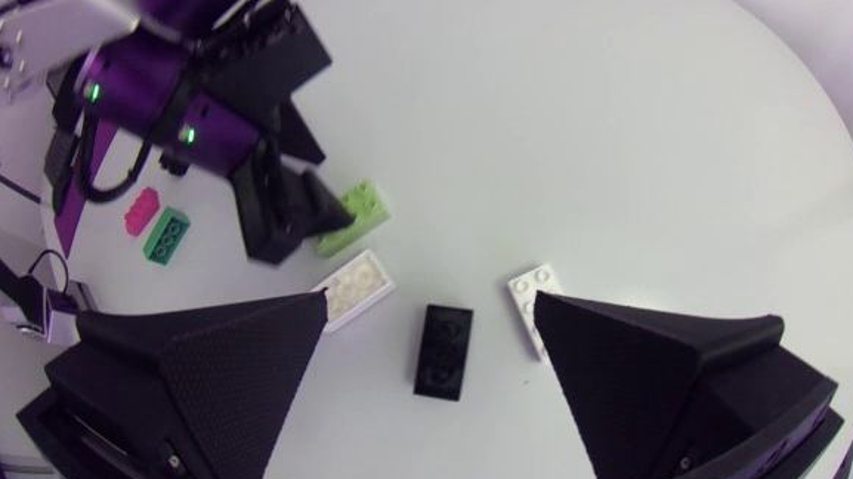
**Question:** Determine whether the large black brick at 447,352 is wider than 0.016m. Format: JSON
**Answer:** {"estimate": true}

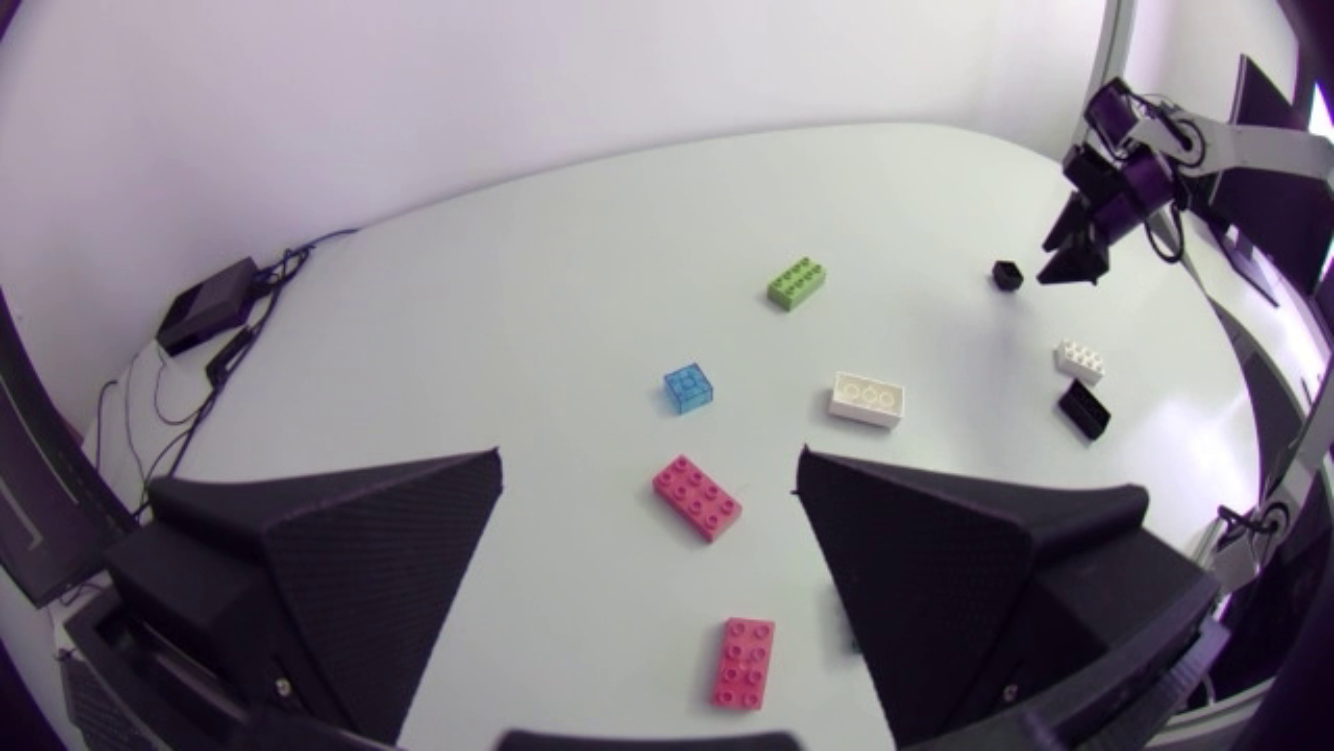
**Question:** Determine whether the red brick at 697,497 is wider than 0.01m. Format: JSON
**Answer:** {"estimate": true}

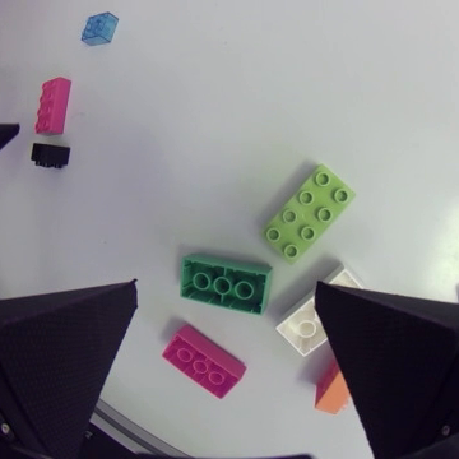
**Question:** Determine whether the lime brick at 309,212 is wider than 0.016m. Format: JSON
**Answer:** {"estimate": true}

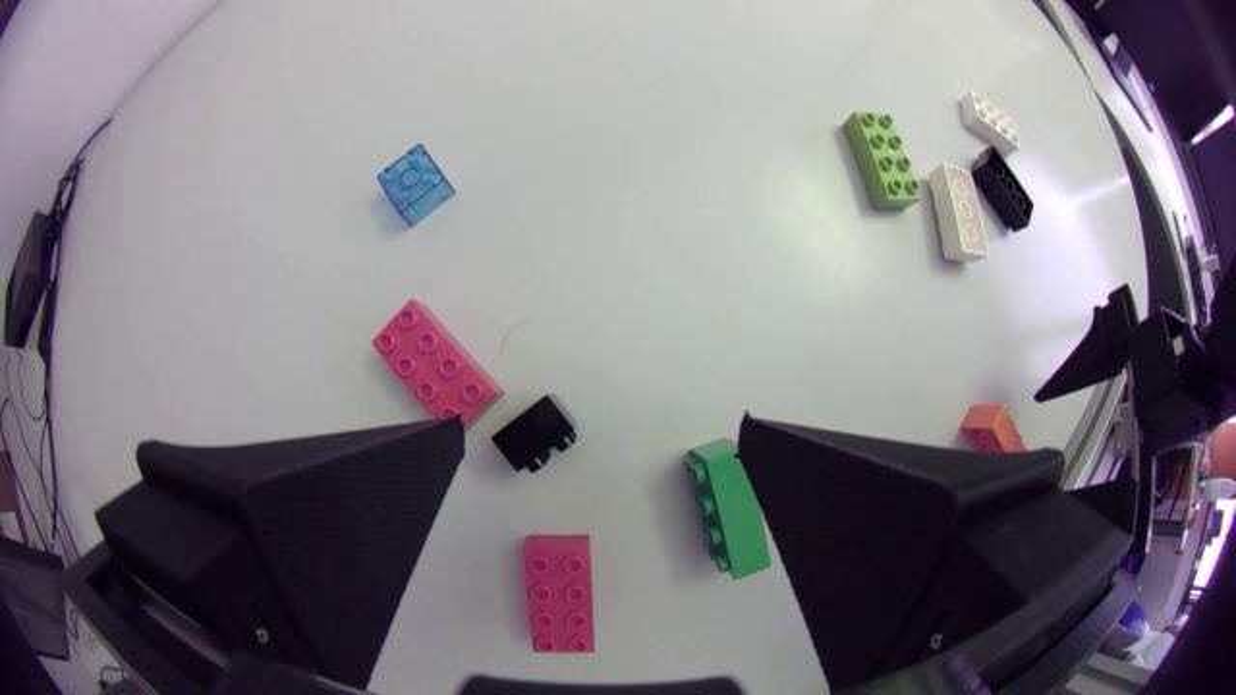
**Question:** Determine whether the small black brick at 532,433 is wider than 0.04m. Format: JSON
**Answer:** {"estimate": false}

